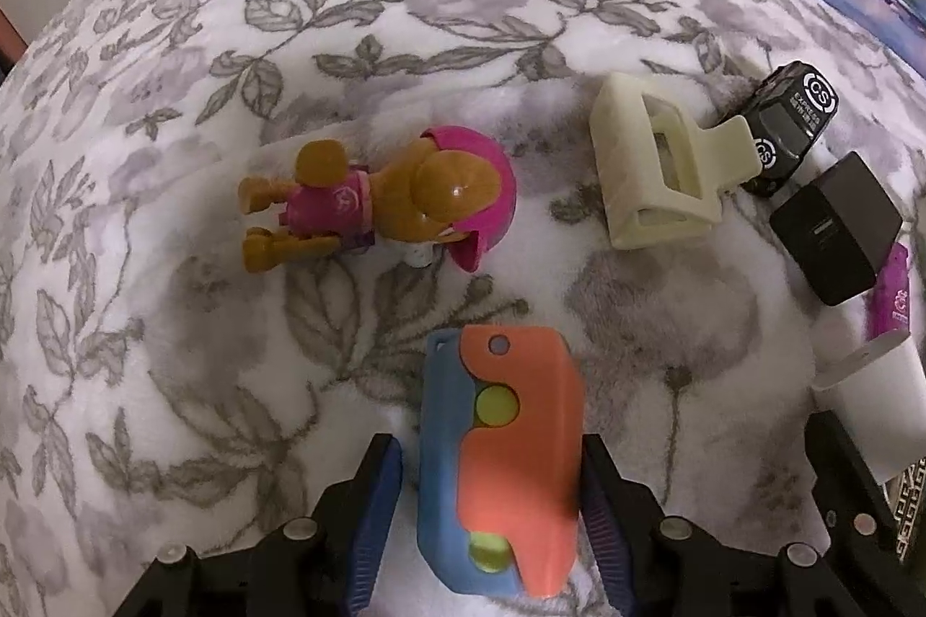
Question: If you stretched a string from the black box at x=839, y=225 straight to the orange-blue toy at x=503, y=398, how long would it be?
Answer: 12.6 cm

Question: For my lab report, what is the width of the orange-blue toy at x=503, y=398?
Answer: About 4.0 cm across.

Question: Say the depth of the orange-blue toy at x=503, y=398.
Answer: 10.8 cm or so.

